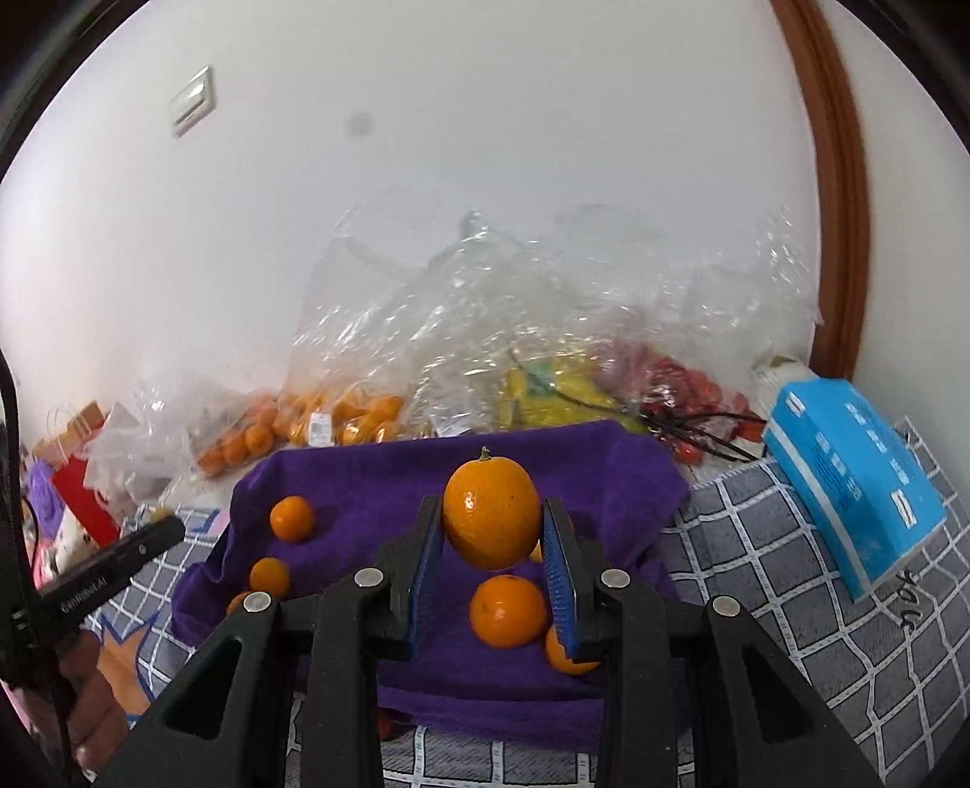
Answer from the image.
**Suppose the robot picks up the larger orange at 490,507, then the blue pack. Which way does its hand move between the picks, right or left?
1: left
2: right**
2

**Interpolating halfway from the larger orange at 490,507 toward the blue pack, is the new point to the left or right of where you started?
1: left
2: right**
2

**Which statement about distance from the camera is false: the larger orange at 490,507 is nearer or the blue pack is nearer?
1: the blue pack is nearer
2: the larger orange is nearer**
1

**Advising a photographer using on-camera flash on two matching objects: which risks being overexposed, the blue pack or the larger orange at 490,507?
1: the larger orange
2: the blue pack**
1

